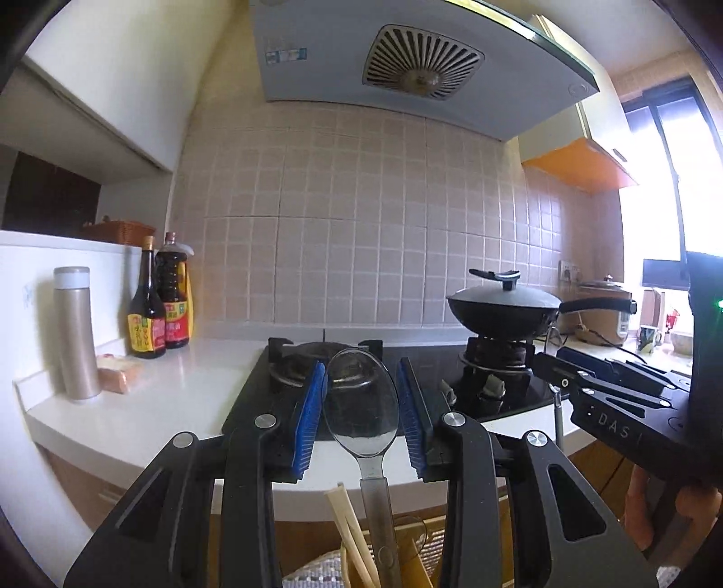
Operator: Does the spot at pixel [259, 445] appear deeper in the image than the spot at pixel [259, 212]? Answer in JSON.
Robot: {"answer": false}
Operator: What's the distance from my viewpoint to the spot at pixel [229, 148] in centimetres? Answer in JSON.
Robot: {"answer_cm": 69.1}
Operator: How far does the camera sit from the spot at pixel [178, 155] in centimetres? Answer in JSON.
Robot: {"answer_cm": 64.5}
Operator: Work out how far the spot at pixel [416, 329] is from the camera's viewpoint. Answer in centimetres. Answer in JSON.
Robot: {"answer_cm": 83.6}
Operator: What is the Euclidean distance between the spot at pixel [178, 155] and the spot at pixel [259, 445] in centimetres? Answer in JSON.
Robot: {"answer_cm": 93.3}
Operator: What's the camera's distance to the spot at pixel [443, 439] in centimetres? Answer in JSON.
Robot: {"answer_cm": 7.3}
